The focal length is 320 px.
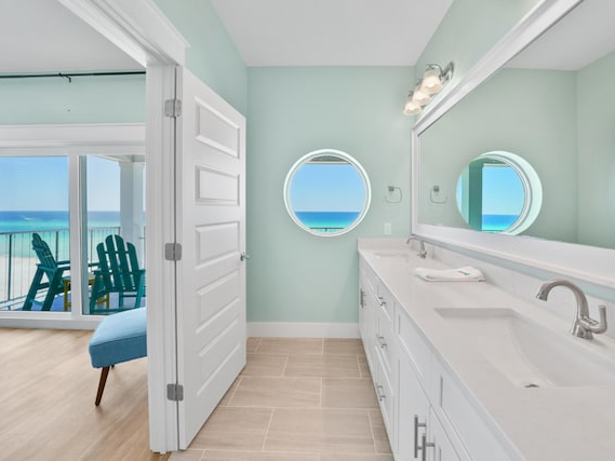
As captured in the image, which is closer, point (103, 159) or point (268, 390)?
point (268, 390)

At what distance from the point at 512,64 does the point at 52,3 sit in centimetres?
282

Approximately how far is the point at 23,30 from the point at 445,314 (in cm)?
356

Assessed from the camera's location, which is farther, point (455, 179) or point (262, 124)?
point (262, 124)

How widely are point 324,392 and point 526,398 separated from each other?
1811 millimetres

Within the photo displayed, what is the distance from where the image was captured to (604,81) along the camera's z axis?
92cm

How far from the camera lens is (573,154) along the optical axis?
3.48 feet

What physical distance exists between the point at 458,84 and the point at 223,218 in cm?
173

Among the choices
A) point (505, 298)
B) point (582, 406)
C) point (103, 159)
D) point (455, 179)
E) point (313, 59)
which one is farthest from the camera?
point (103, 159)

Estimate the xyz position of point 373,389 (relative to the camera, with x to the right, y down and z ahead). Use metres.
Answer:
(0.47, 1.13, 2.24)

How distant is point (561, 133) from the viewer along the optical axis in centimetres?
110

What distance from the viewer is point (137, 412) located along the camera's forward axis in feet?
6.73

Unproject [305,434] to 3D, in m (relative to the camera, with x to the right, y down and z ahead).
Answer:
(-0.01, 1.16, 1.81)

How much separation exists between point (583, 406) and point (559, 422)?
10cm

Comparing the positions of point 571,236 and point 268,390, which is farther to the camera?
point 268,390

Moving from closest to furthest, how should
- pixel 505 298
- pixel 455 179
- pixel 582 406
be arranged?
1. pixel 582 406
2. pixel 505 298
3. pixel 455 179

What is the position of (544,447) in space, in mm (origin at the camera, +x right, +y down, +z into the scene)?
(367, 336, 476)

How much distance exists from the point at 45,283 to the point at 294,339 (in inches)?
113

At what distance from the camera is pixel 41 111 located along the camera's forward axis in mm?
3327

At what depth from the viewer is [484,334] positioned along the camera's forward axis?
3.86ft

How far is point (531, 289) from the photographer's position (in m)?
1.31

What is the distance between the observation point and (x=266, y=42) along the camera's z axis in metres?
2.72

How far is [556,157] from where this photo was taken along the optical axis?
113 centimetres
